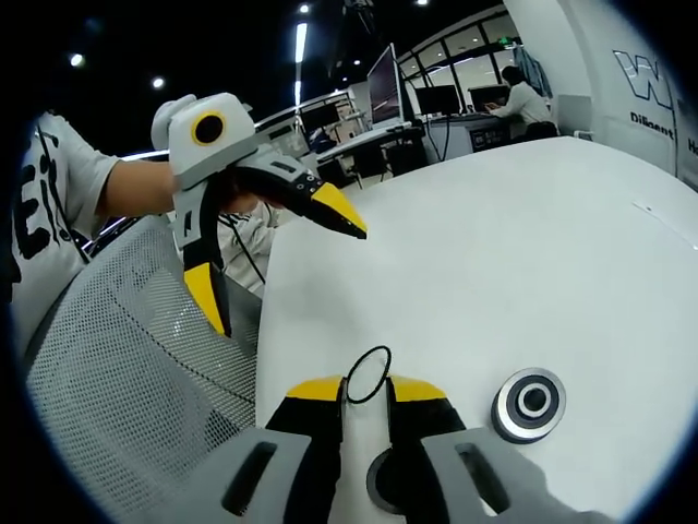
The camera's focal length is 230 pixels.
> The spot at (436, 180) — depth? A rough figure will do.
42 cm
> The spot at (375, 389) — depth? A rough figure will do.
14 cm
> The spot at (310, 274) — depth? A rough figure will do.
29 cm
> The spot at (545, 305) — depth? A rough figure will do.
13 cm
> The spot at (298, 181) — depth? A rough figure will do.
16 cm
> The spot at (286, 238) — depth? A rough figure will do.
42 cm
